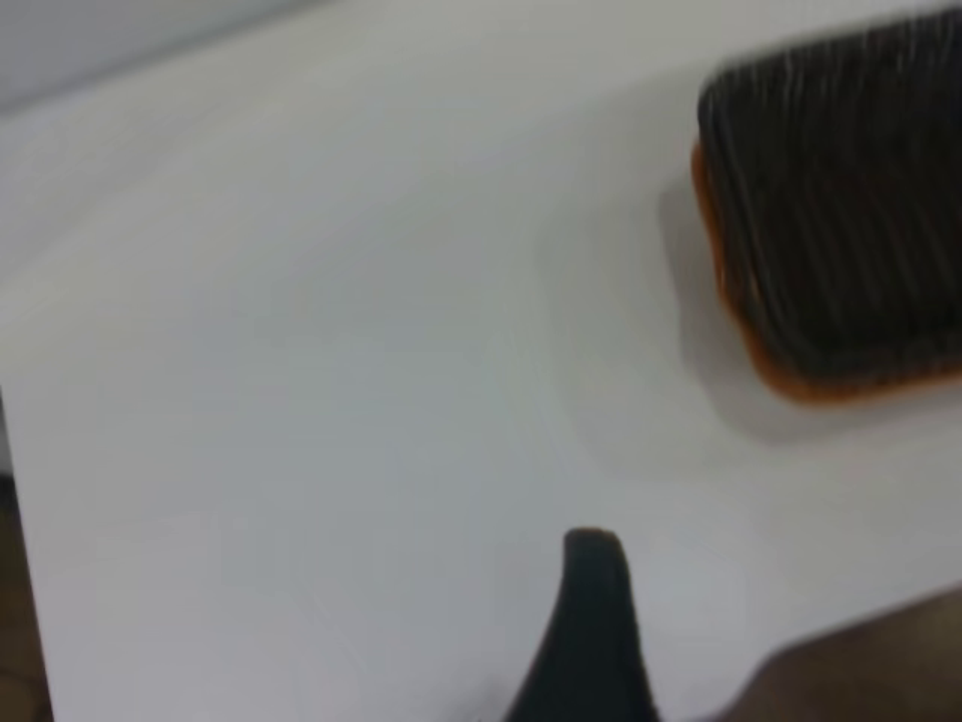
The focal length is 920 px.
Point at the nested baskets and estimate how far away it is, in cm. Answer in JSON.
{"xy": [842, 209], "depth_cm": 60.0}
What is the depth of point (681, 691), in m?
0.562
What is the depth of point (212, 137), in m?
0.717
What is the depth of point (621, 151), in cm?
67.8
